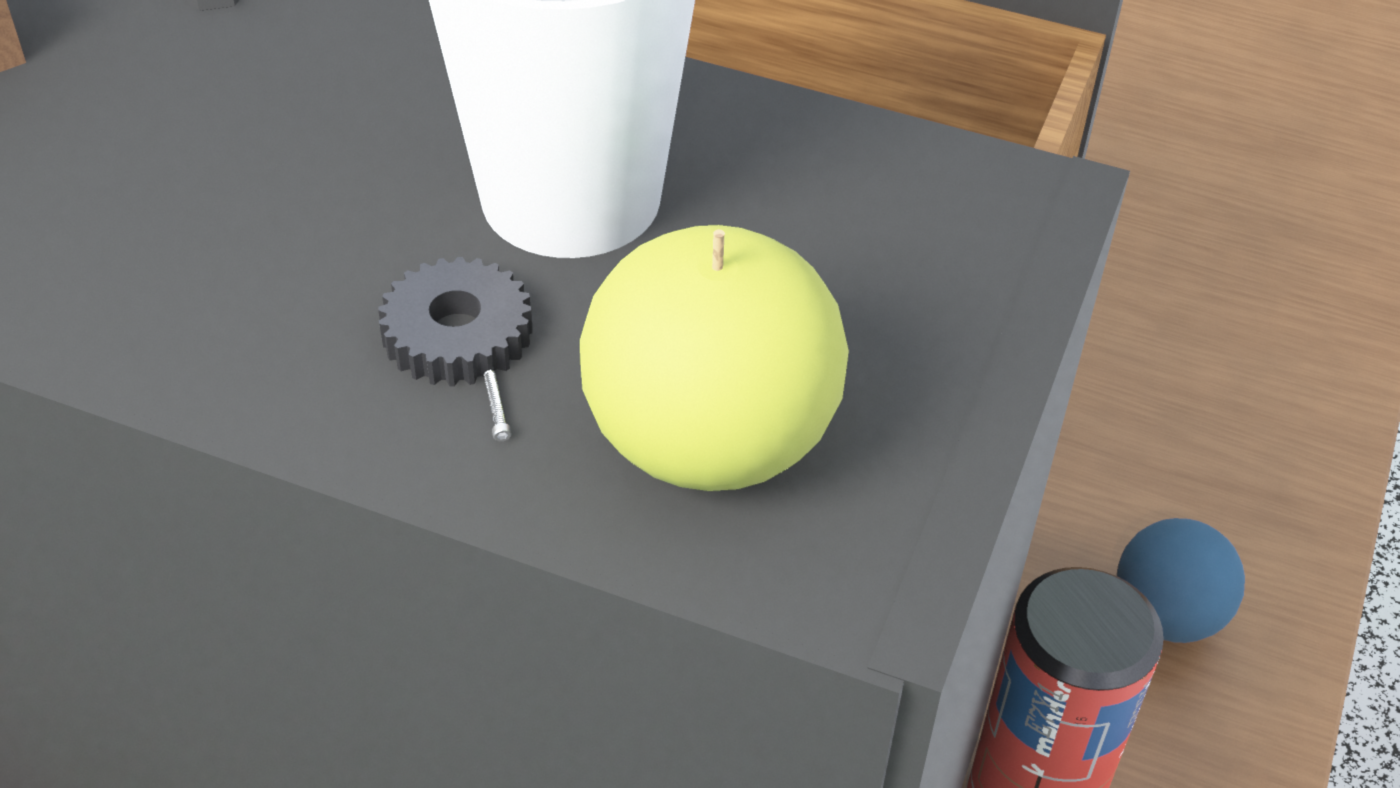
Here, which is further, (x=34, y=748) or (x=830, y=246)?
(x=34, y=748)

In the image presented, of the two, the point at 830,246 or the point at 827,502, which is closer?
the point at 827,502

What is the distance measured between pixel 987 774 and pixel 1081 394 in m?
0.262

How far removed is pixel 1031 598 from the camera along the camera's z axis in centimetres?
61.8

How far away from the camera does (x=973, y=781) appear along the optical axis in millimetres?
691

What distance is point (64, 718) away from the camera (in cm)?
57.5

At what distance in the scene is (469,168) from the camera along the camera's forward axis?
0.499m

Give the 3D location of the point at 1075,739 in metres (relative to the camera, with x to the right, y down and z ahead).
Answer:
(0.136, 0.125, 0.621)

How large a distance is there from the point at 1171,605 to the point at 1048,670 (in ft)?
0.511

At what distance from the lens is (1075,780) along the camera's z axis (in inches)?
25.29

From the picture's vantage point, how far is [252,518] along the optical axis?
436 mm

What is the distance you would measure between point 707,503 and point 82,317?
17.5 centimetres

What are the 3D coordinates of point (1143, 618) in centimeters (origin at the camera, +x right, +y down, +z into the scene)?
(15.8, 8.0, 61.3)

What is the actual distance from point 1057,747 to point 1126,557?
15.0 centimetres

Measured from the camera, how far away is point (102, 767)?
59.2 centimetres

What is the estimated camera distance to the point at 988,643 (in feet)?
1.781

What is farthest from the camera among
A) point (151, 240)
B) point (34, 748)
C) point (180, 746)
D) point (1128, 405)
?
point (1128, 405)
